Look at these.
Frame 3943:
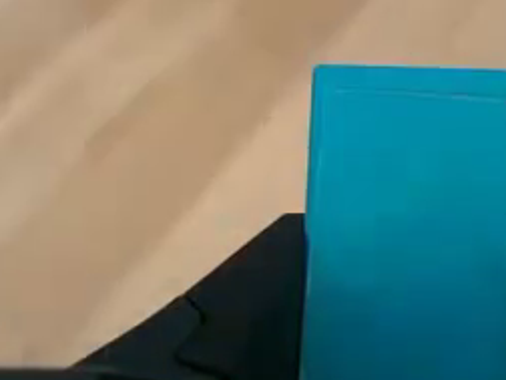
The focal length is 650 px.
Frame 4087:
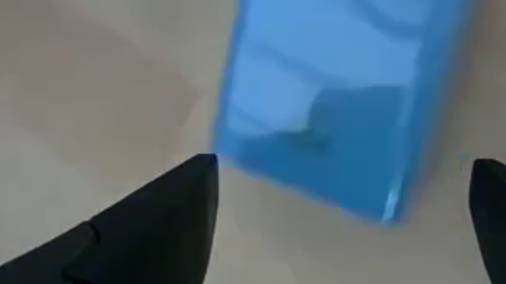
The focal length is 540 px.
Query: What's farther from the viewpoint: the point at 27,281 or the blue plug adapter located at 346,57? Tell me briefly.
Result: Probably the blue plug adapter located at 346,57.
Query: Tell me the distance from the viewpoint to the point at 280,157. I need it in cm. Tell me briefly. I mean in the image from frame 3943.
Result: I'd estimate 28.2cm.
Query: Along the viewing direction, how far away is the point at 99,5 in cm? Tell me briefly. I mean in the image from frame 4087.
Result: Close to 16.5cm.
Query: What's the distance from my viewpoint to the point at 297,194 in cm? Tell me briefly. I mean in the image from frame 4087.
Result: Its depth is about 14.2cm.
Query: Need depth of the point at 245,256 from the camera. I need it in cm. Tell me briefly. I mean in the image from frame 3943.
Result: The depth is 9.0cm.
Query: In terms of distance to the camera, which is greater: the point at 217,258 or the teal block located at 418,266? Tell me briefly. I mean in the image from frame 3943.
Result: The farther one is the point at 217,258.
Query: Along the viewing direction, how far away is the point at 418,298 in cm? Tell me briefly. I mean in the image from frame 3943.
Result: I'd say 9.1cm.
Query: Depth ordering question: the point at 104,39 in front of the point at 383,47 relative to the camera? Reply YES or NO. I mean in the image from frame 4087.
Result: NO
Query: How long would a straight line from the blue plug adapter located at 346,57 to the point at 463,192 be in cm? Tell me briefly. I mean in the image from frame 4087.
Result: About 4.6cm, straight-line.
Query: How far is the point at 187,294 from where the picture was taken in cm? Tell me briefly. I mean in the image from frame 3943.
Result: It's 7.9cm away.
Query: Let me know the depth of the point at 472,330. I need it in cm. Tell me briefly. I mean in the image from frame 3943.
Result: Close to 8.9cm.
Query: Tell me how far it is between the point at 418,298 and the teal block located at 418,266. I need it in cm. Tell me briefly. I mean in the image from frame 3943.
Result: Around 0.5cm.
